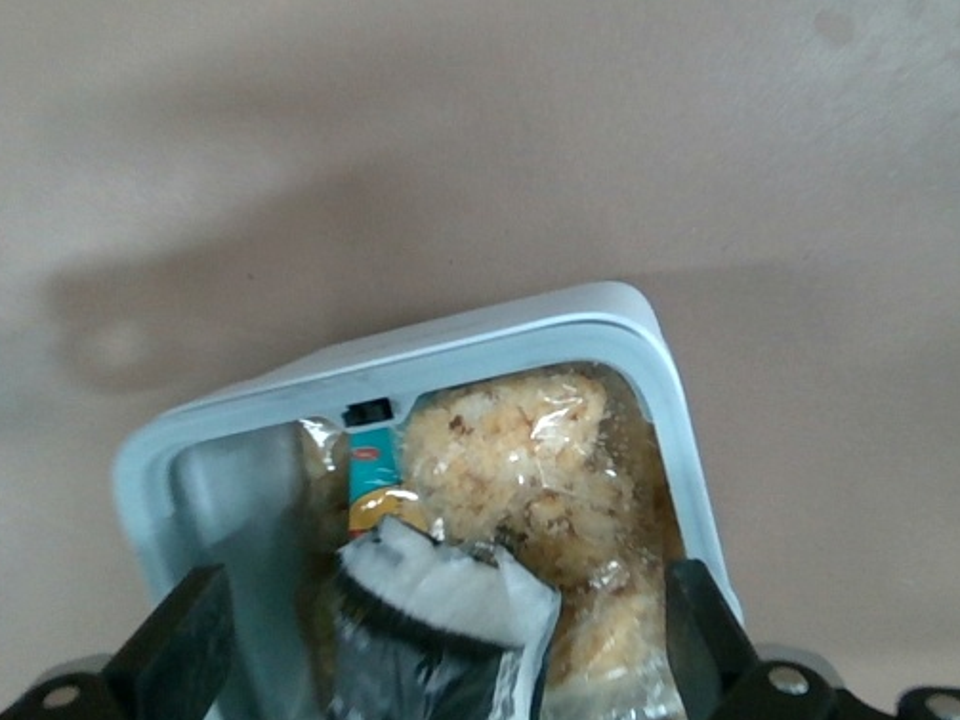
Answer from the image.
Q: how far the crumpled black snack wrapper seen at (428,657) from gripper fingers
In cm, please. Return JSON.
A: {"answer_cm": 2.4}
